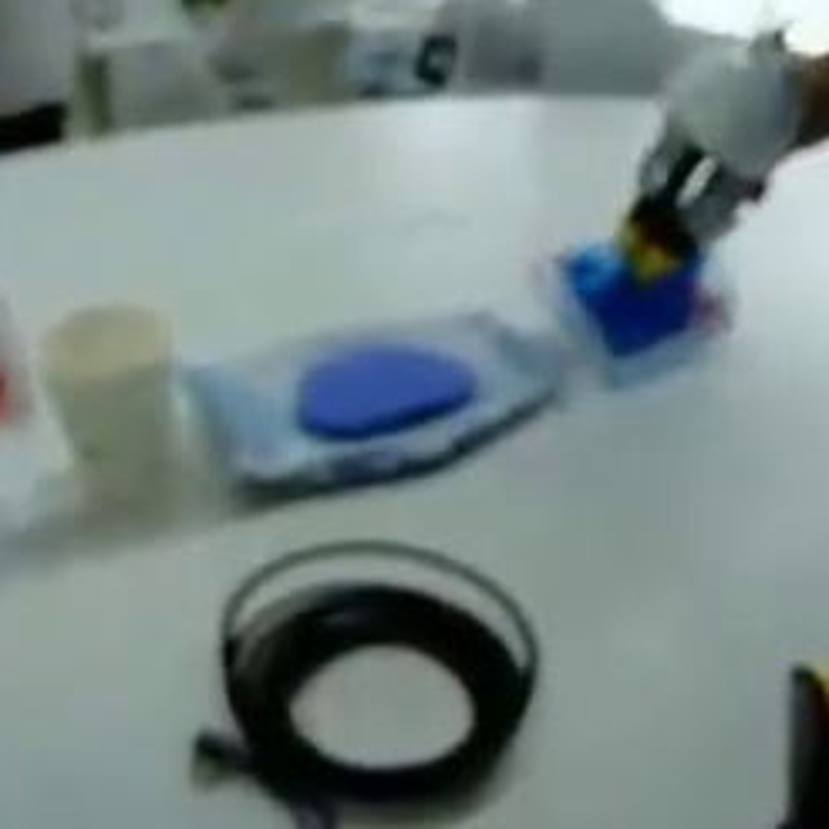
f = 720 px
[request] If the image were mirrored left to right before planning, on which side, right or left, would the paper cup appear?
[reply] right
[request] If the photo were rotated a quarter turn counterclockwise, would the paper cup end up nearer the bottom or top?
[reply] bottom
